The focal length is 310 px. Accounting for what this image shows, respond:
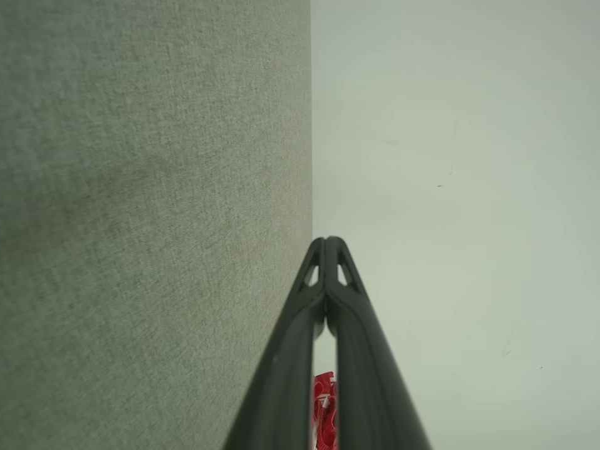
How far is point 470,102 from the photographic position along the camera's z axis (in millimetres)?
414

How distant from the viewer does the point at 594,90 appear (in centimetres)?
38.4

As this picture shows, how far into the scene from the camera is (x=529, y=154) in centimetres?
41.3

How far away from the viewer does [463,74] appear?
15.97 inches

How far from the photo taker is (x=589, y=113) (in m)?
0.390

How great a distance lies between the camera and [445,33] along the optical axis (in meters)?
0.397

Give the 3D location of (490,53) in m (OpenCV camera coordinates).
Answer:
(0.261, -0.237, 0.387)

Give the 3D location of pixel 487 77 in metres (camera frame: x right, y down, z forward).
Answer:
(0.262, -0.207, 0.397)

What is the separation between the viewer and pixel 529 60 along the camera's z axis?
382 millimetres

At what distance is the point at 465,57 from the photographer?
1.304 feet

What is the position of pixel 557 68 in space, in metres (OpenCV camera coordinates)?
(0.359, -0.219, 0.381)

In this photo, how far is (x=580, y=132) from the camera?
394 mm
